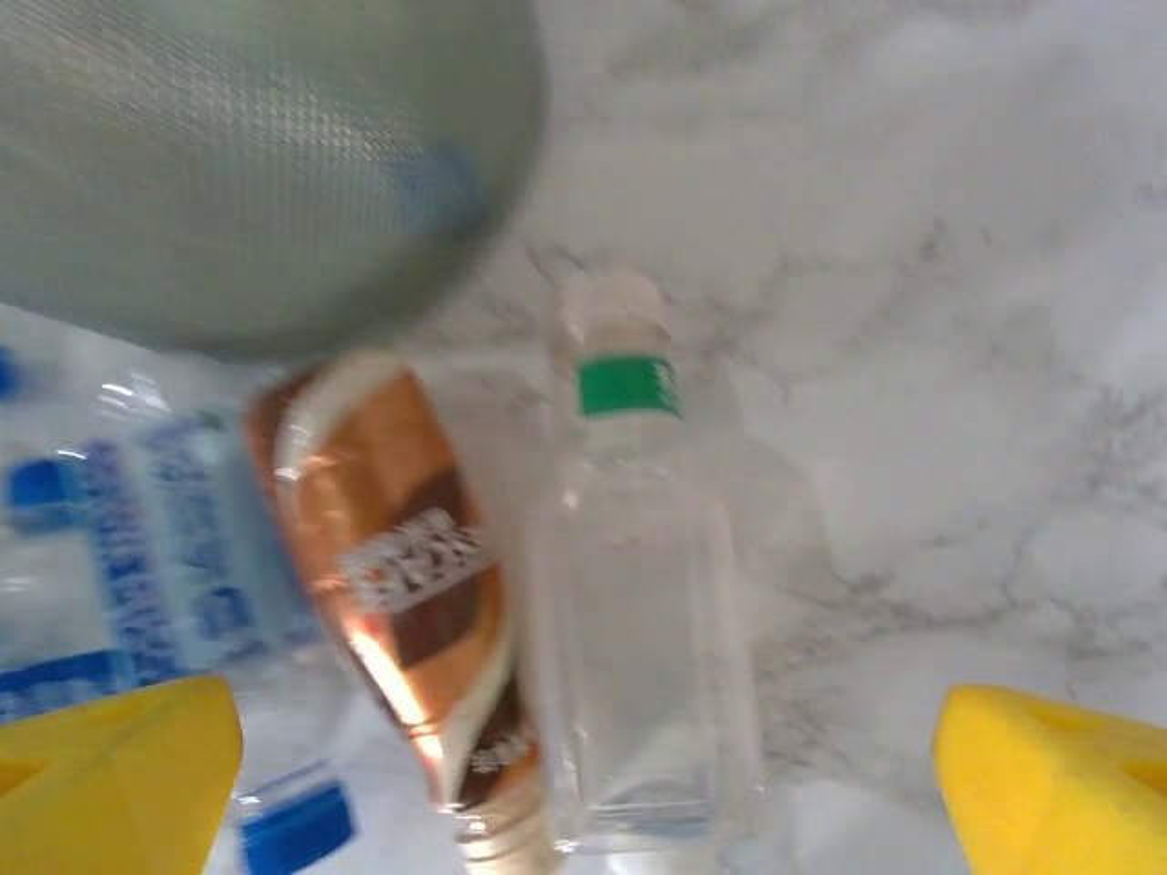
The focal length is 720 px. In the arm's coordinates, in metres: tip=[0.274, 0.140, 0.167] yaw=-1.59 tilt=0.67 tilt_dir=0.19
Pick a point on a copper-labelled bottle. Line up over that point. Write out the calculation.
Copper-labelled bottle: pixel (413, 567)
Where the gripper would land: (659, 657)
Offset right in the image ≈ -0.065 m
Offset up in the image ≈ 0.025 m
Image right, in the arm's axes = (cos(yaw), sin(yaw)) = (cos(-1.59), sin(-1.59)) = (-0.019, -1.000)
Image up, in the arm's axes = (-sin(yaw), cos(yaw)) = (1.000, -0.019)
Move = offset right · image right + offset up · image up = -0.065 · (-0.019, -1.000) + 0.025 · (1.000, -0.019) = (0.026, 0.065) m
Target = tip + move = (0.274, 0.140) + (0.026, 0.065) = (0.300, 0.205) m
Distance to move = √(0.026² + 0.065²) = 0.070 m
Lined up to begin with (within 0.02 m)? 0.070 ≥ 0.02, so no
